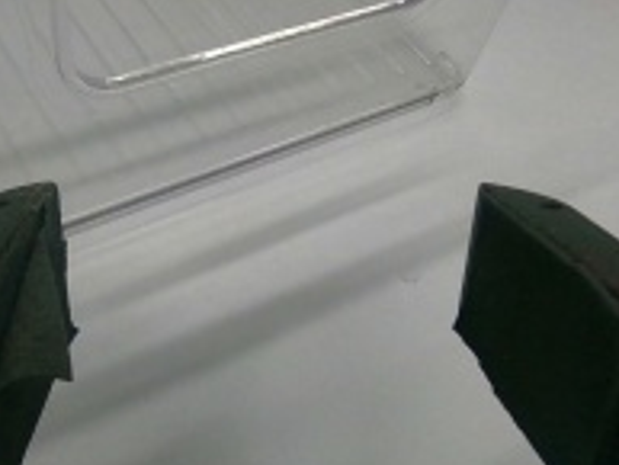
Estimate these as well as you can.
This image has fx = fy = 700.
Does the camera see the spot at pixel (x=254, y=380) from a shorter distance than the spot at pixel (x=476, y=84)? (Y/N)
Y
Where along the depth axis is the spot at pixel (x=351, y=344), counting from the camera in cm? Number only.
14.9
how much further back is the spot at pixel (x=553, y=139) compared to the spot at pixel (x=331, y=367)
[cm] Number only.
5.9
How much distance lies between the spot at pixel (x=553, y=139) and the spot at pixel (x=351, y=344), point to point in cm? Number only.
9.4
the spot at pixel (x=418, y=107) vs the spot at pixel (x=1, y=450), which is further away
spot at pixel (x=418, y=107)
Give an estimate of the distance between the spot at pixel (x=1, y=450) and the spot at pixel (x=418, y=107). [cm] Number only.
15.3
